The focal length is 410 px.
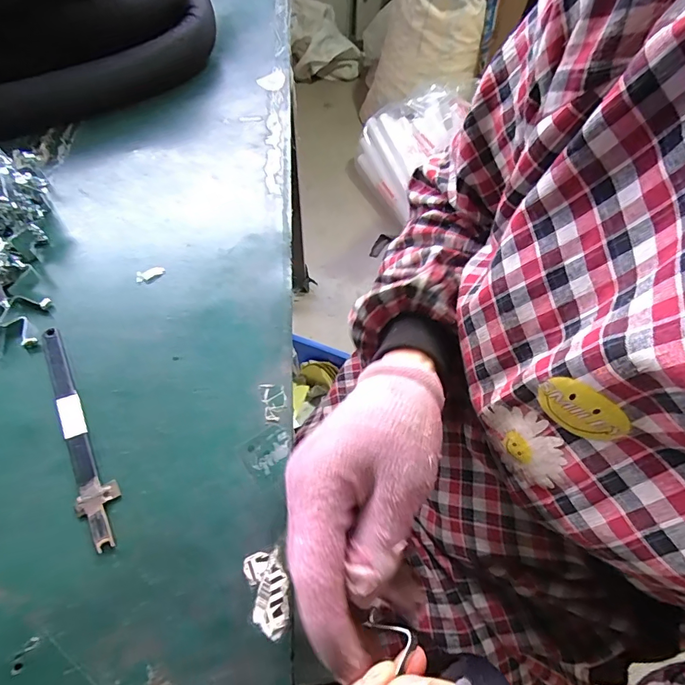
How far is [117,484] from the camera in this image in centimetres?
26.1

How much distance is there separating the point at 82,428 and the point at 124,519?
0.070 m

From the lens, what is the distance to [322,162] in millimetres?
2105

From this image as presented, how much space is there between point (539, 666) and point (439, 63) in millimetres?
1743

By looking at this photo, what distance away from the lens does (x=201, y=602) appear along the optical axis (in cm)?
22.9

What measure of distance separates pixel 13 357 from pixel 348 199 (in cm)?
135.1

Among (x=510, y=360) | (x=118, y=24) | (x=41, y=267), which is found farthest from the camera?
(x=118, y=24)

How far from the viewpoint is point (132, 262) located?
366 millimetres

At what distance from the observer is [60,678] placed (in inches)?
8.26

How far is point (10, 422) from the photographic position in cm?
28.6

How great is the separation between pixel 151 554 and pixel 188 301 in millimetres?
190

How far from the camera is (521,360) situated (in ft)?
0.734

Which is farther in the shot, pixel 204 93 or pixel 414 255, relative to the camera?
pixel 204 93

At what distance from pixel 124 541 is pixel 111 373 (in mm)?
120

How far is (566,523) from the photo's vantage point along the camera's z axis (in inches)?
8.52

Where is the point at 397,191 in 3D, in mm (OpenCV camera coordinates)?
(186, -504, 1386)

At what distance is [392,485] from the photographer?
0.199 meters

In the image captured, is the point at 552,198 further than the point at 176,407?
No

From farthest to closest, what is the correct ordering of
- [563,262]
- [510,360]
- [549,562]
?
[549,562] > [510,360] > [563,262]

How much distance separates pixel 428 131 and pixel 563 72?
1.303 meters

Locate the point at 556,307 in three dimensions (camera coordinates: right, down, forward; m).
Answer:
(0.106, -0.018, 0.206)

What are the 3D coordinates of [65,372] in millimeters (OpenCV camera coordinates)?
(-203, 22, 303)

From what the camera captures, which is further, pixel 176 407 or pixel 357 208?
pixel 357 208
